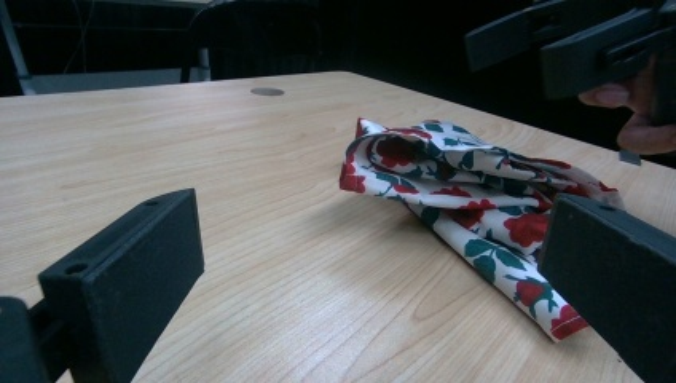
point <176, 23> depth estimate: 62.9 inches.
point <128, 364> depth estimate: 2.5 inches.
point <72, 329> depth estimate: 2.2 inches.
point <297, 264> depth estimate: 7.6 inches.
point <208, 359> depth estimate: 5.5 inches.
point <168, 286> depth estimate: 3.0 inches.
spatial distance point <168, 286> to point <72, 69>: 71.5 inches.
